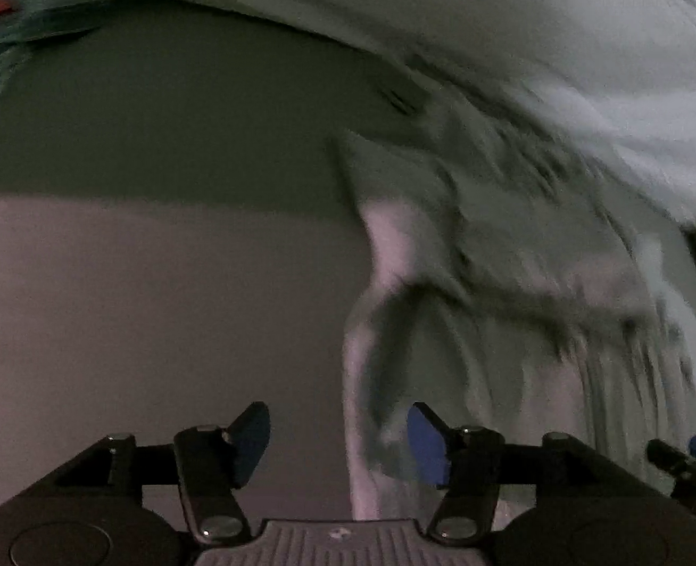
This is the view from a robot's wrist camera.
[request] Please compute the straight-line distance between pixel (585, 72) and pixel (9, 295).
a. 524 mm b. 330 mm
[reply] a
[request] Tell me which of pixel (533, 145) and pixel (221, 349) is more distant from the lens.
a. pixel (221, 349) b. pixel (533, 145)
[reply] b
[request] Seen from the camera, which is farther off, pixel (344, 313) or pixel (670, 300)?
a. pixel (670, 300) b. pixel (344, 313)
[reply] a
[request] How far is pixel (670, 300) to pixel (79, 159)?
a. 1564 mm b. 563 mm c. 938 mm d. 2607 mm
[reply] b
